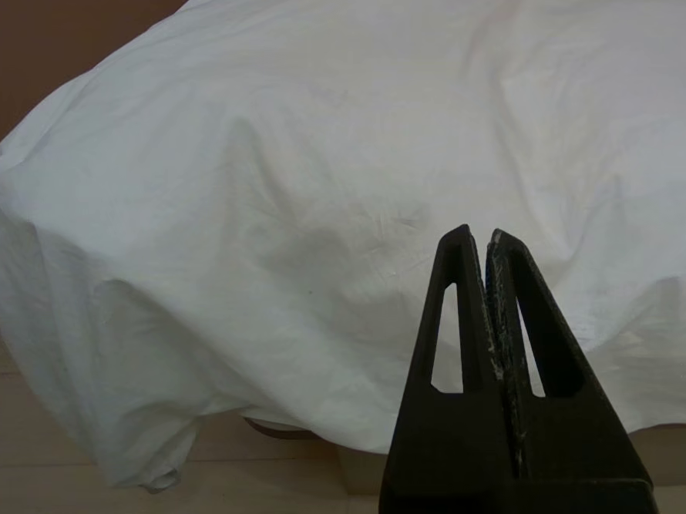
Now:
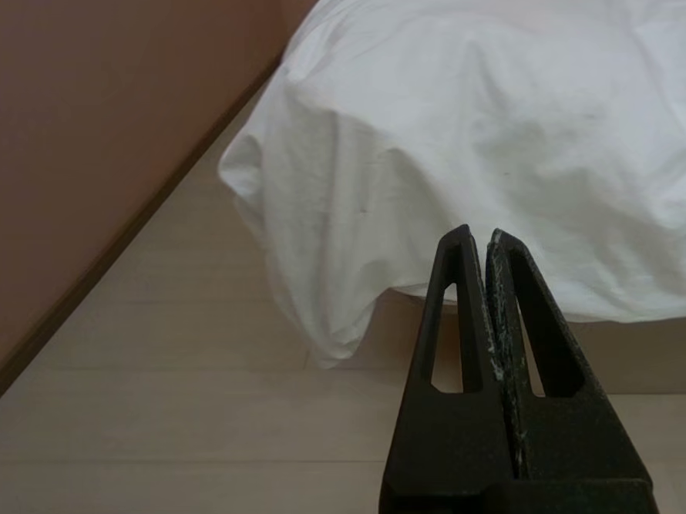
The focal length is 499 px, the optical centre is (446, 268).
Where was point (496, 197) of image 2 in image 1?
[301, 321]
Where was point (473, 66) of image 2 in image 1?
[243, 153]
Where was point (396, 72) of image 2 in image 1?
[132, 164]
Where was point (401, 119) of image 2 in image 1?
[128, 236]
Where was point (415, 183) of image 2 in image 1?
[163, 319]
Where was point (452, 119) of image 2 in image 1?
[214, 229]
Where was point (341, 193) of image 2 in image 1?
[66, 331]
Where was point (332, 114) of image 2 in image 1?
[31, 227]
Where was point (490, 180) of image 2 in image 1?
[286, 302]
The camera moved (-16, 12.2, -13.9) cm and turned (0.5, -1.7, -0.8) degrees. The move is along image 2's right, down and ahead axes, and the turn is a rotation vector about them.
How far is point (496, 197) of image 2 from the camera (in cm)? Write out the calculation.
Same point in image 1: (301, 321)
Lens distortion: small
With the camera's turn undone = (301, 321) rotated by (-0.5, 1.7, 0.8) degrees = (316, 323)
Parallax in x = 316 − 496 = -180 px
Pixels from centre = 316 − 446 = -130 px
Depth = (focal length × move right − pixels from centre × move ahead) / parallax = (499 × (-16) − (-130) × (-13.9)) / (-180) = (-7984 − 1807) / (-180) = -9791 / (-180) = 54.4 cm
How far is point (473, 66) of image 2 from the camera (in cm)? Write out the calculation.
Same point in image 1: (243, 153)
Lens distortion: small
With the camera's turn undone = (243, 153) rotated by (-0.5, 1.7, 0.8) degrees = (262, 156)
Parallax in x = 262 − 473 = -211 px
Pixels from centre = 262 − 446 = -184 px
Depth = (focal length × move right − pixels from centre × move ahead) / parallax = (499 × (-16) − (-184) × (-13.9)) / (-211) = (-7984 − 2557.6) / (-211) = -10541.6 / (-211) = 50.0 cm
